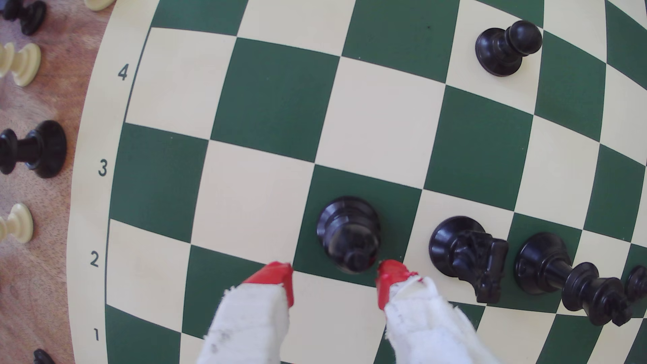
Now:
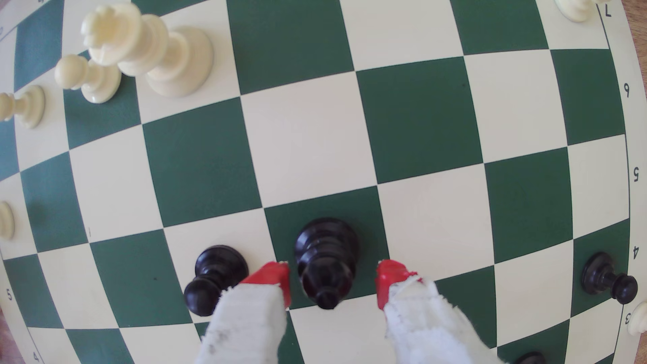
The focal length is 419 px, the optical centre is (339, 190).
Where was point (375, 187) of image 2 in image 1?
[605, 64]
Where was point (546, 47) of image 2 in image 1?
out of view
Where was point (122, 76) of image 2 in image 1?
out of view
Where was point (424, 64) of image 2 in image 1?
[633, 20]
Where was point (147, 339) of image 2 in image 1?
[374, 81]
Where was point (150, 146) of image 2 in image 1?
out of view
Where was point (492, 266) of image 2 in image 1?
[645, 166]
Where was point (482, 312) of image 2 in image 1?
[633, 200]
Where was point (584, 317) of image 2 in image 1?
out of view
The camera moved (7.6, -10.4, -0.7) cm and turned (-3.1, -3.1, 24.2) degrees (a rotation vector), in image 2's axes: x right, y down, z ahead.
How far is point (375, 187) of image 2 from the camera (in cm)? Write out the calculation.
Same point in image 1: (605, 64)
Lens distortion: too large to triangulate
Estimated depth ≈ 13.2 cm
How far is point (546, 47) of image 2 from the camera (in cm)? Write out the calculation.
Same point in image 1: out of view, so can't triangulate
Estimated depth ≈ 12.6 cm
